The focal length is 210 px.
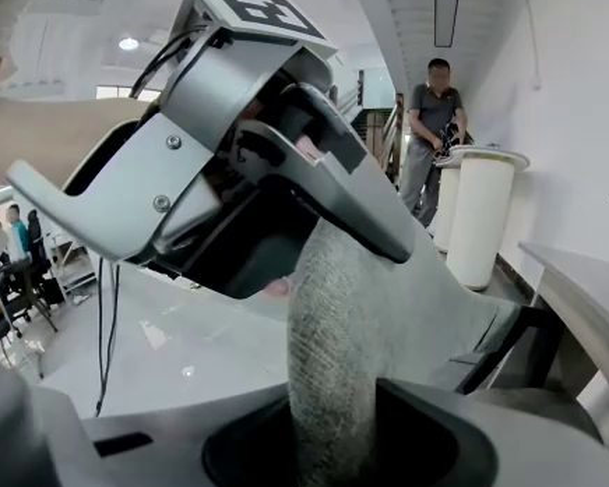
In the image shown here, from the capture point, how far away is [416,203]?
1.81 meters

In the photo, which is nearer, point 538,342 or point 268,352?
point 538,342

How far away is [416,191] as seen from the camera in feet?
5.77

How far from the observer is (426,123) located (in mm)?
1544

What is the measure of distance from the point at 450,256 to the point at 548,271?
2.883ft

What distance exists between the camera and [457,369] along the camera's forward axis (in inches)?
18.88

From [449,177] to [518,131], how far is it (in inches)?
26.21

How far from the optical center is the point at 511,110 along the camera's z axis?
1071 millimetres

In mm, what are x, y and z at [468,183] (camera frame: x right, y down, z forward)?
(806, -339, 860)

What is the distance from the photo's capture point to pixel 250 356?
91.1 centimetres

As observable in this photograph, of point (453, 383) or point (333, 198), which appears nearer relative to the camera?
point (333, 198)

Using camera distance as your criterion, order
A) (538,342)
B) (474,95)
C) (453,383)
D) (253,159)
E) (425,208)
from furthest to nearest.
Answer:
(474,95), (425,208), (453,383), (538,342), (253,159)

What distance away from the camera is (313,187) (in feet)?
0.28

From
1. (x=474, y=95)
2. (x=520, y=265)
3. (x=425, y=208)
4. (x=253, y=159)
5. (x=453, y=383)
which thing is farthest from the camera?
(x=474, y=95)

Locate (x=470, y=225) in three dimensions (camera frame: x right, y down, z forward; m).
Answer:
(0.837, -0.123, 0.878)

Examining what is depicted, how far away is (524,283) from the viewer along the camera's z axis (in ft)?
2.54

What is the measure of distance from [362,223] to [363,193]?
0.01m

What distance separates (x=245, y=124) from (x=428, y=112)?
211.0cm

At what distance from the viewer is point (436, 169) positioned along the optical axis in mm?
1641

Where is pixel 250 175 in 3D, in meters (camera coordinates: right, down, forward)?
(-0.023, -0.028, 0.089)

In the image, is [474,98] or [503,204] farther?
[474,98]

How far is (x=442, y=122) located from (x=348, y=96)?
4375mm

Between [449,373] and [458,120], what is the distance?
1.93 m
